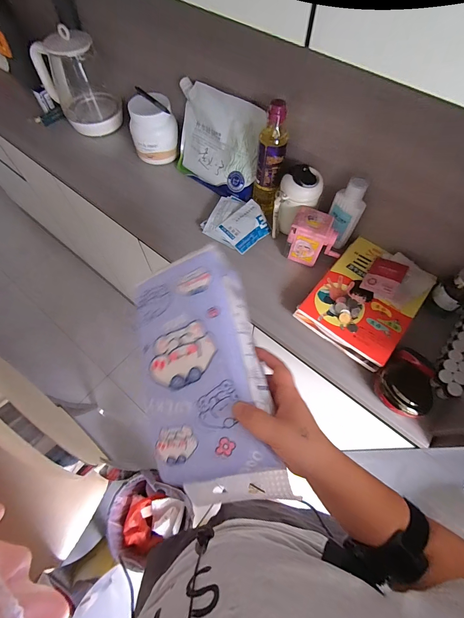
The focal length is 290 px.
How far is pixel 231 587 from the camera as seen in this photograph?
19.7cm

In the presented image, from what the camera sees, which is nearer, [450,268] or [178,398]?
[178,398]

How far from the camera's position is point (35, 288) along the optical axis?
1.536 metres

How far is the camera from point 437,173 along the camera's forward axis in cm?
49.5

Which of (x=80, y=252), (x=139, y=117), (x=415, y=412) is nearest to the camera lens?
(x=415, y=412)

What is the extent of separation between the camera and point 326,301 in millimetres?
543

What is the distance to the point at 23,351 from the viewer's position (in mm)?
1531

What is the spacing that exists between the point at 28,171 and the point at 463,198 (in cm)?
153.1

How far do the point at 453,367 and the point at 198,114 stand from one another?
0.703 m

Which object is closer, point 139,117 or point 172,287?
point 172,287

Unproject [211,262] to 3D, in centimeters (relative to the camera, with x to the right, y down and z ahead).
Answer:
(-2.7, -6.2, 38.3)

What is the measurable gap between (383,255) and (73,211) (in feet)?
4.386

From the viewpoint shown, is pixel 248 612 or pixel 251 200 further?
pixel 251 200

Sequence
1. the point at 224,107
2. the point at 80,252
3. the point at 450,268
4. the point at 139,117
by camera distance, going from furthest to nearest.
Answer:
the point at 80,252 → the point at 139,117 → the point at 224,107 → the point at 450,268

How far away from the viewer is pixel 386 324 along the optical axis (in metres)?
0.513

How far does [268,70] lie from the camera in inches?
20.29

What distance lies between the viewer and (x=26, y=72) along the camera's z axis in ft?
2.935

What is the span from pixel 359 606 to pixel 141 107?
839 mm

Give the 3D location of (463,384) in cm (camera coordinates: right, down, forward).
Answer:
(37.1, 12.1, 46.5)

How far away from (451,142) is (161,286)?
51.3 centimetres

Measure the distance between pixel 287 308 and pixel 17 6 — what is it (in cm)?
109.3

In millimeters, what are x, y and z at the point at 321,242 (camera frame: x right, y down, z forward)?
(165, -123, 537)

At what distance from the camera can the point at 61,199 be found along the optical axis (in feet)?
4.367
